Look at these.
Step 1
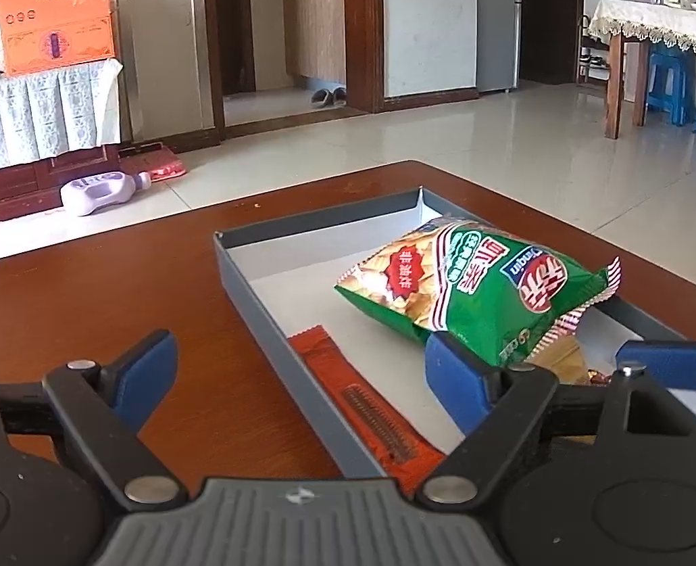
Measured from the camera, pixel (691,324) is 30.0 centimetres away.
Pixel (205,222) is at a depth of 44.7 centimetres.
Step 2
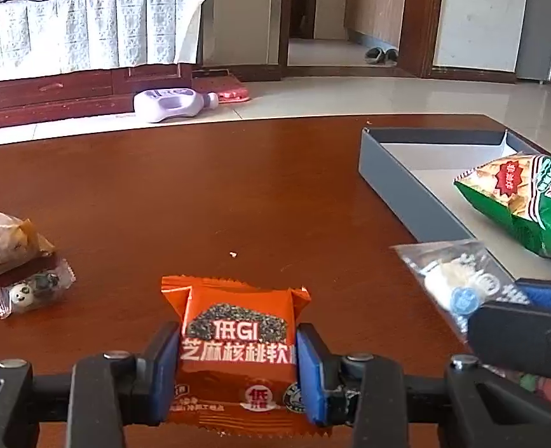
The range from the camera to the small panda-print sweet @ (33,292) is 24.3 centimetres.
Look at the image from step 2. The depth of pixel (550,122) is 228.4 centimetres.
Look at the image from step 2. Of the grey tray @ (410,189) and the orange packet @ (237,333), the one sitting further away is the grey tray.
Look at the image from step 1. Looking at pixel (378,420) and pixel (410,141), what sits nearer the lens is pixel (378,420).
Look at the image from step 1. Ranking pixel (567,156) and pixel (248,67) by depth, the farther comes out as pixel (248,67).
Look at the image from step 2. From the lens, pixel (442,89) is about 258.2 centimetres away.
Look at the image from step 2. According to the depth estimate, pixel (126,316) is 25.1 centimetres from the camera.
